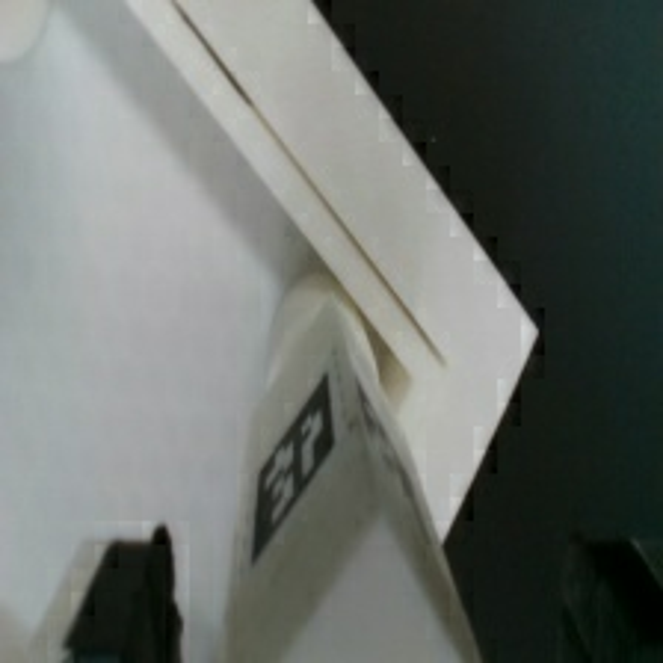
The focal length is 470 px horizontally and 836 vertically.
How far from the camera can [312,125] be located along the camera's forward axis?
0.125 metres

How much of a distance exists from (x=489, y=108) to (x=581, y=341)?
0.203ft

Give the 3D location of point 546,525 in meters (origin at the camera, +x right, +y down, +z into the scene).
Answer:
(0.082, 0.044, 0.184)

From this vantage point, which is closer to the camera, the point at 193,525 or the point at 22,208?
the point at 22,208

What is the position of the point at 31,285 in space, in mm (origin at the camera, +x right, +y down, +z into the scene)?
(-96, -7, 147)

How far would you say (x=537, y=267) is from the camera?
0.550 feet

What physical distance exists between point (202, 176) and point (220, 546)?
73mm

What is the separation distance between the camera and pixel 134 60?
5.56 inches

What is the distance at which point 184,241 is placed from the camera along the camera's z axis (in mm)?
151

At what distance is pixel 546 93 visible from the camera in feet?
0.522

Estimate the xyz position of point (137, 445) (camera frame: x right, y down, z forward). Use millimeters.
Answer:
(-67, 23, 158)

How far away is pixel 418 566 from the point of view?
0.065 m

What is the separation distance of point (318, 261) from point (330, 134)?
0.035 m

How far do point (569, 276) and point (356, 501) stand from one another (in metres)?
0.133

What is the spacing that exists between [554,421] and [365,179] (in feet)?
0.326

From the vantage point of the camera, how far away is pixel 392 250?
0.132 m

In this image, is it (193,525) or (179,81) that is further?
(193,525)

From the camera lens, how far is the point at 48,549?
6.29 inches

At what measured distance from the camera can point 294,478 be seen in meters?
0.088

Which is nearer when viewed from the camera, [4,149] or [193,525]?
[4,149]

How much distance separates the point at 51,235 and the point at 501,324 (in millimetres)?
139
